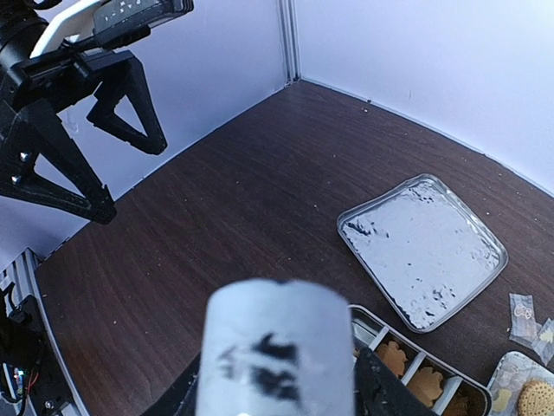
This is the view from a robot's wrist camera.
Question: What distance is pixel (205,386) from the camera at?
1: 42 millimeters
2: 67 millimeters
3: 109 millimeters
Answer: 2

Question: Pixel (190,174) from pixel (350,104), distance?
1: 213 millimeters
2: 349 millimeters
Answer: 2

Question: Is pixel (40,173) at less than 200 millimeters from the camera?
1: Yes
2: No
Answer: 2

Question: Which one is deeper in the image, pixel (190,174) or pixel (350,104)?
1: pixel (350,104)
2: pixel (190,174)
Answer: 1

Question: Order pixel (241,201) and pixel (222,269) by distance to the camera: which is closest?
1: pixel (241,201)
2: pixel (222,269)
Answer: 2

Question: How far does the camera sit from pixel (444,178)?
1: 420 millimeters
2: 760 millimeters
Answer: 1

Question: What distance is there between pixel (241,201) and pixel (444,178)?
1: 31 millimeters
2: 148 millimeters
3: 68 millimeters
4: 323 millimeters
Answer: 4

